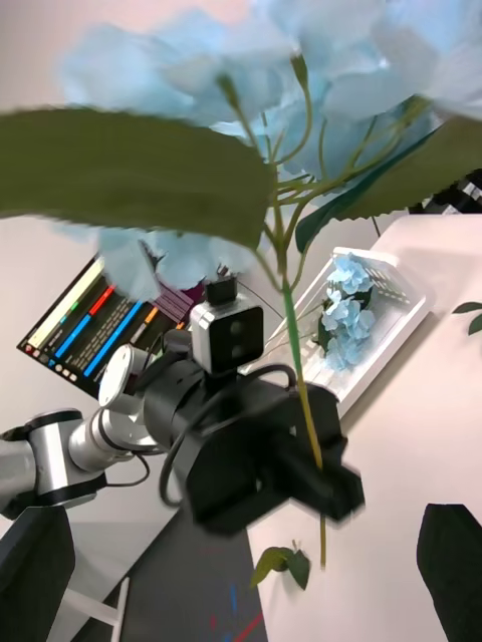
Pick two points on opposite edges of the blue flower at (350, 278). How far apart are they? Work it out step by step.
Physical size ≈ 8.2 cm
Edges: (334, 262), (363, 291)
Size in the image = sqrt((363 - 334)^2 + (291 - 262)^2) = 41 px
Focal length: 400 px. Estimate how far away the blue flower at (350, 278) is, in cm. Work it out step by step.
Distance from the camera = focal length * physical size / size in the image = 400 * 8.2 / 41 = 80.0 cm
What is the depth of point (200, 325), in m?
0.23
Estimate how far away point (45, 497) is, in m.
0.44
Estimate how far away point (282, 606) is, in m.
0.56
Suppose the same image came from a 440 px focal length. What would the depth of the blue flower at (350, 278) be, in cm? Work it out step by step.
Distance from the camera = focal length * physical size / size in the image = 440 * 8.2 / 41 = 88.0 cm
